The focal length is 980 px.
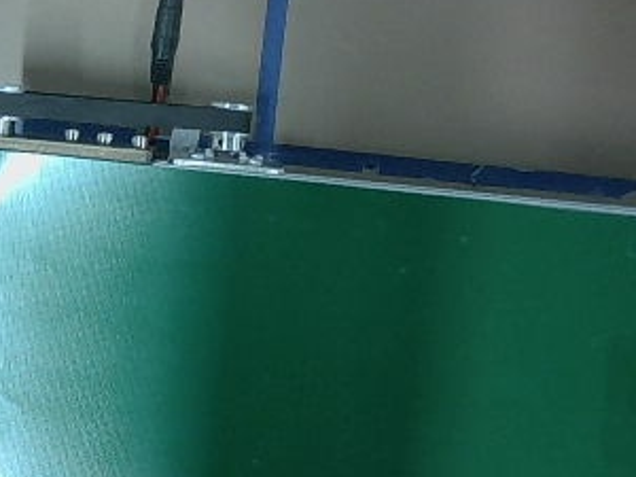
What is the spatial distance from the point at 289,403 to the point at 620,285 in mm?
147

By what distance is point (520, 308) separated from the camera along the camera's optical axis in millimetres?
427

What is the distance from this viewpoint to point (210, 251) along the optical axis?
410 millimetres

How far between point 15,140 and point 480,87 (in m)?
0.224

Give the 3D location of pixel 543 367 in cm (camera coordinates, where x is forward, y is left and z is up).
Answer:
(43.3, -9.4, -5.4)

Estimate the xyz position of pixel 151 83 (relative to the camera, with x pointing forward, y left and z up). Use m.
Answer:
(0.464, 0.080, 0.074)

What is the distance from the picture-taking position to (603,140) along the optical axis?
0.495 metres

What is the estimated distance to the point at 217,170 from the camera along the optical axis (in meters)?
0.406

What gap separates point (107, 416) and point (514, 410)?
173 millimetres

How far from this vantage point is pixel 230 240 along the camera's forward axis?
0.411 metres

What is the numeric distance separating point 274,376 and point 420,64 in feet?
0.552

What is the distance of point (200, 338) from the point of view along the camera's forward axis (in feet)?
1.363

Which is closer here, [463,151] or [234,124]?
[234,124]

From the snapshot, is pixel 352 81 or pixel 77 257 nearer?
pixel 77 257

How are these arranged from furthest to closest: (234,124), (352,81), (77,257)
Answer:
1. (352,81)
2. (234,124)
3. (77,257)

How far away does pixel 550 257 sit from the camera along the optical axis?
1.395ft

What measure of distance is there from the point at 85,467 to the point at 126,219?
10.8 cm

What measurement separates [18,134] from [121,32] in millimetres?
89

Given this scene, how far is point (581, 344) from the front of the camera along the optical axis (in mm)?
433

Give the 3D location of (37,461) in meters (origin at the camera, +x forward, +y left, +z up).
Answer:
(0.415, 0.120, -0.095)

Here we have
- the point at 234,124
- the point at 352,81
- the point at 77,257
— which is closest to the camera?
the point at 77,257

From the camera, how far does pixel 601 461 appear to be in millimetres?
442
